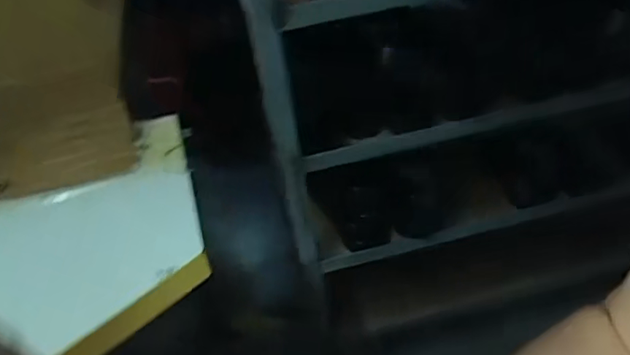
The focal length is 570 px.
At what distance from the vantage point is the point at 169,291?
1.828 feet

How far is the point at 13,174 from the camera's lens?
2.338ft

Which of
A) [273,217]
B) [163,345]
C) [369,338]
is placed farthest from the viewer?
[273,217]

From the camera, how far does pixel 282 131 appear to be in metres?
0.831

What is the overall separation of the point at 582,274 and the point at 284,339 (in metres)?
0.649

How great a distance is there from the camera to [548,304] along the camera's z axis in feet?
3.949

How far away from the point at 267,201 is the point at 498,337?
0.769 metres

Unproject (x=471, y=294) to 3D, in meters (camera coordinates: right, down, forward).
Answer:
(0.305, 0.226, 1.129)

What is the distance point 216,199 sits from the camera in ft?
5.731

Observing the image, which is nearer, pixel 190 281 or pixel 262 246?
pixel 190 281

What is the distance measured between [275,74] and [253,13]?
107 mm

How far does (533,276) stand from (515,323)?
0.417 ft

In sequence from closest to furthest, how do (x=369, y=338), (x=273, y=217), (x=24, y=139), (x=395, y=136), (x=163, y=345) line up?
(x=24, y=139) < (x=395, y=136) < (x=369, y=338) < (x=163, y=345) < (x=273, y=217)

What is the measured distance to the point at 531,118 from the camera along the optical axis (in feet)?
2.896

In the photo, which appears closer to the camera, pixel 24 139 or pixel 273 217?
pixel 24 139

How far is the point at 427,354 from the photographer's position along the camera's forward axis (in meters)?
1.181

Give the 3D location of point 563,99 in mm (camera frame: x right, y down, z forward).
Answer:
(383, -120, 886)

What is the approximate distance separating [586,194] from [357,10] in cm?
58.5

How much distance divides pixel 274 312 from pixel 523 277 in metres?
0.545

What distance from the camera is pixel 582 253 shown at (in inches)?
45.07

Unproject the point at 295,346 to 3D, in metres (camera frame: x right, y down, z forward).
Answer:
(-0.045, 0.383, 1.310)

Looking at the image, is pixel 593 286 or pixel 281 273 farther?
pixel 281 273

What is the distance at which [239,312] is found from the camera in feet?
4.288
